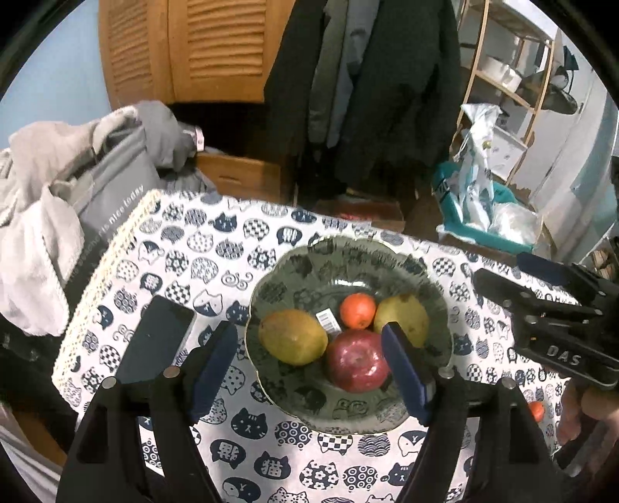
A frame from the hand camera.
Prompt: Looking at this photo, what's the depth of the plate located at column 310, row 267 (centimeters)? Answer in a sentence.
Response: From the lens, the plate located at column 310, row 267 is about 33.7 centimetres away.

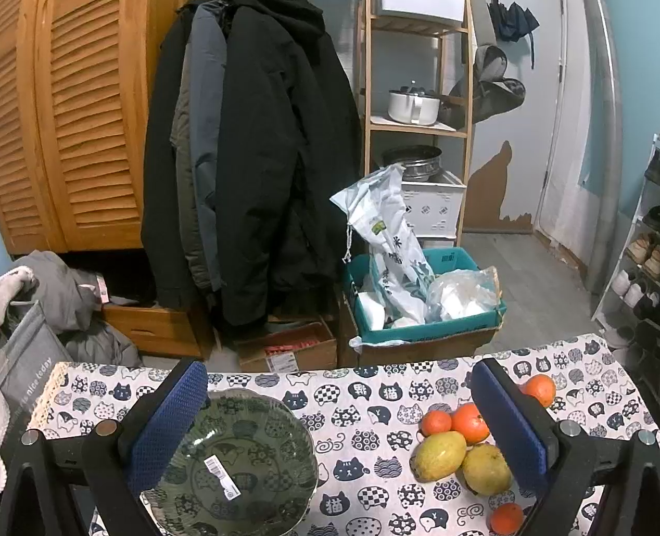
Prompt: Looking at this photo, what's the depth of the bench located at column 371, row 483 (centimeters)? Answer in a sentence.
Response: From the lens, the bench located at column 371, row 483 is about 33.8 centimetres away.

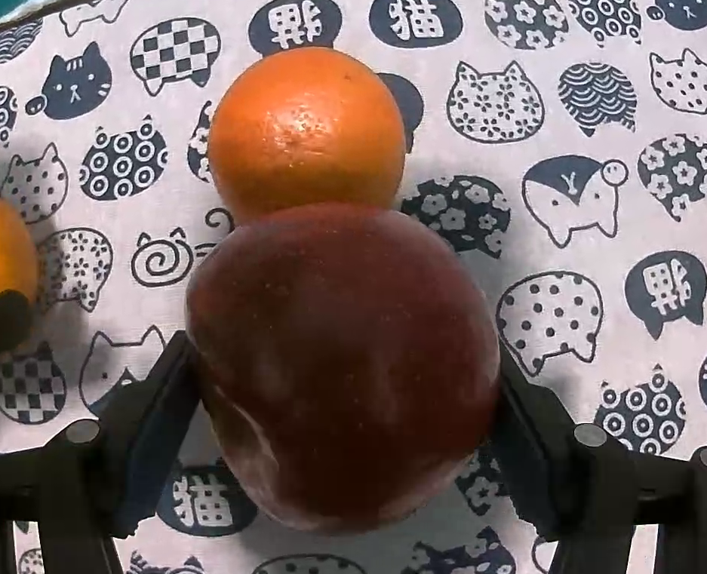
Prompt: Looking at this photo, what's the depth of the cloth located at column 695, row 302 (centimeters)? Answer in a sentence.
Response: From the lens, the cloth located at column 695, row 302 is about 15.0 centimetres away.

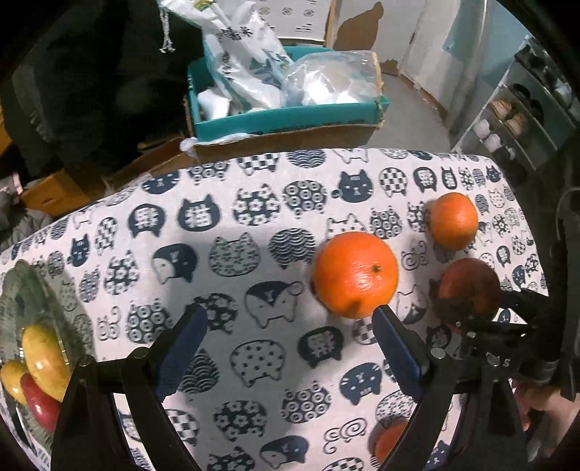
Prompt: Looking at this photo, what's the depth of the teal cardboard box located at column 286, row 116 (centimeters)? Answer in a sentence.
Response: From the lens, the teal cardboard box located at column 286, row 116 is about 29.6 centimetres away.

